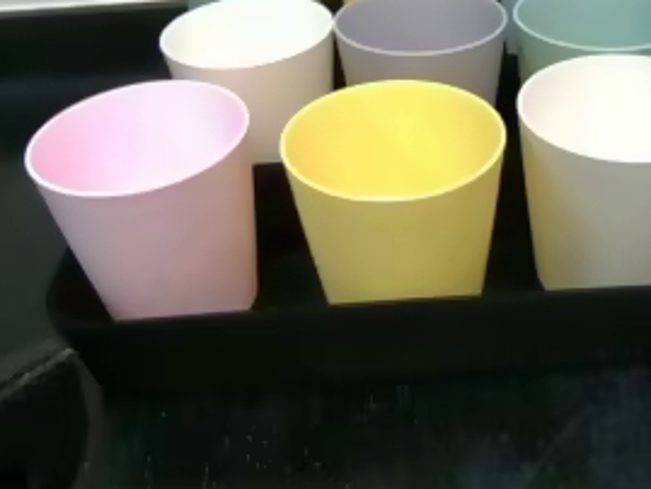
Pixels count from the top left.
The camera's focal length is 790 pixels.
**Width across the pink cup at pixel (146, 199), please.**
About 6.9 centimetres

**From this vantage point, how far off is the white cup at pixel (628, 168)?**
About 24.6 centimetres

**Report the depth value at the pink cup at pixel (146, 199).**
About 24.8 centimetres

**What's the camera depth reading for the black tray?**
About 27.1 centimetres

